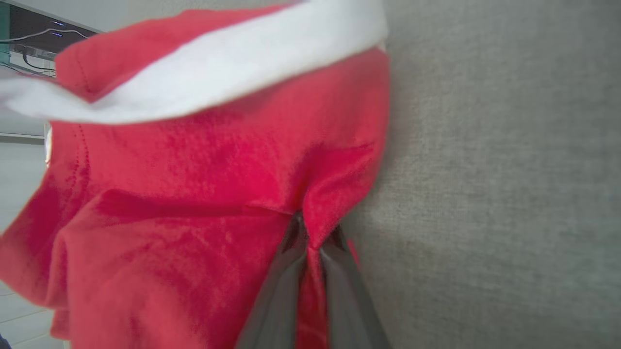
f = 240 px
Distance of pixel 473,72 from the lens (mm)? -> 70 mm.
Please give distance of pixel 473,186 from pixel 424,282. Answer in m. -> 0.033 m.
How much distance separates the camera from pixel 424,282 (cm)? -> 7.5 cm.
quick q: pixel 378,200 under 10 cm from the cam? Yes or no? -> Yes.
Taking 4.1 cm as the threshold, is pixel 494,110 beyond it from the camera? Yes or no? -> Yes.
